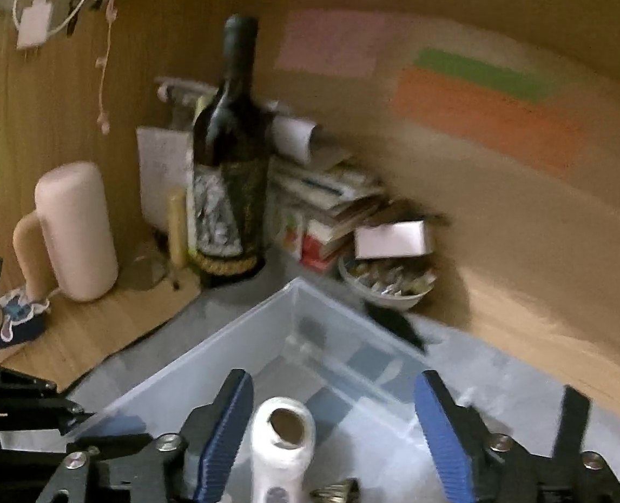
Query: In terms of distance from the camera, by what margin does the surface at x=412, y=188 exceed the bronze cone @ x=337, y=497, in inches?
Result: 8.3 inches
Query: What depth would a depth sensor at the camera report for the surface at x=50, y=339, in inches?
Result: 10.9 inches
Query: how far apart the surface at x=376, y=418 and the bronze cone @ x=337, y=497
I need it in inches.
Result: 3.6 inches
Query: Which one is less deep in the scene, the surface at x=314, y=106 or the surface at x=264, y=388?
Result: the surface at x=264, y=388
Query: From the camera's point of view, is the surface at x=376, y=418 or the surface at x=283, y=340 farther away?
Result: the surface at x=283, y=340
